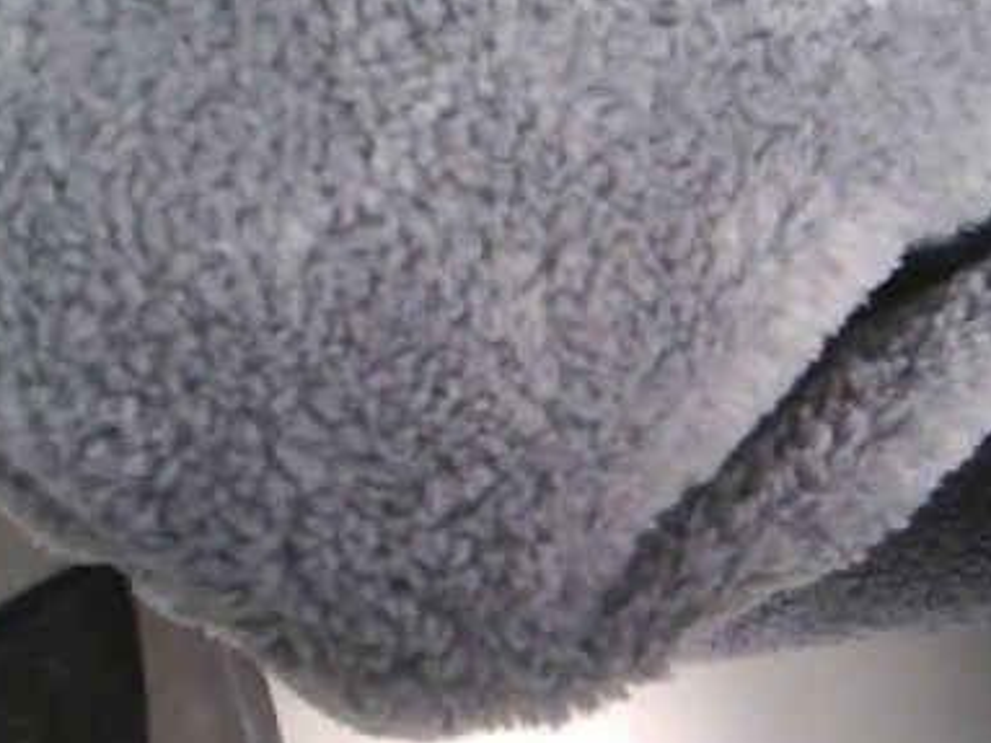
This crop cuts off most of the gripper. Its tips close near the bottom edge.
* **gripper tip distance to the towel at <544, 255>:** 0.05m
